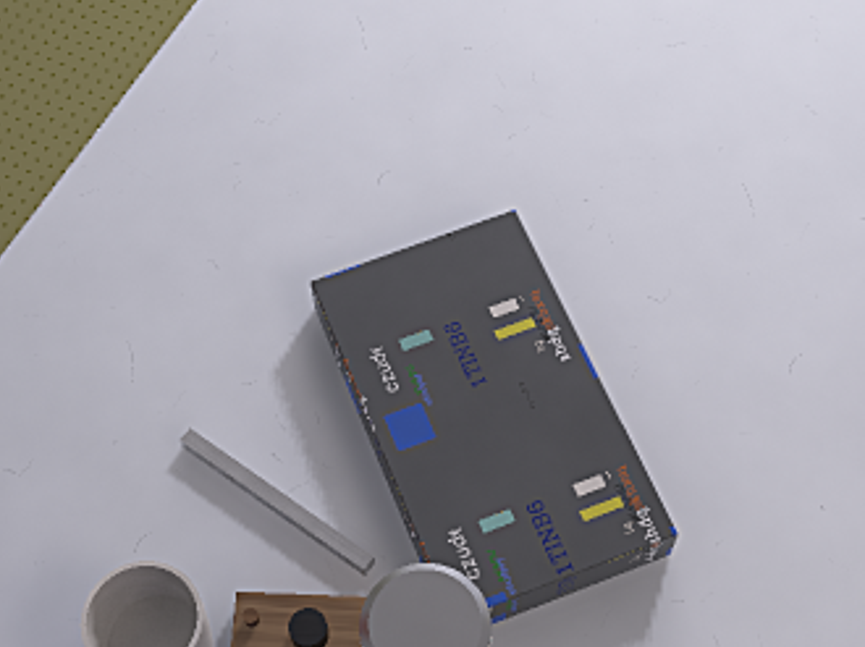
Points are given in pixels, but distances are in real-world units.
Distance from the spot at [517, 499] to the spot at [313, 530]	10 cm
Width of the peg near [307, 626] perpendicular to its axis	2 cm
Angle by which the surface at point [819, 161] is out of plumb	90°
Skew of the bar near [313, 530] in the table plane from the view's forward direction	53°
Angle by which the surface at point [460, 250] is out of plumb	90°
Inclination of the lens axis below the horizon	62°
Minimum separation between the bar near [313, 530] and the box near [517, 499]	2 cm
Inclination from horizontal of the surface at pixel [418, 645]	0°
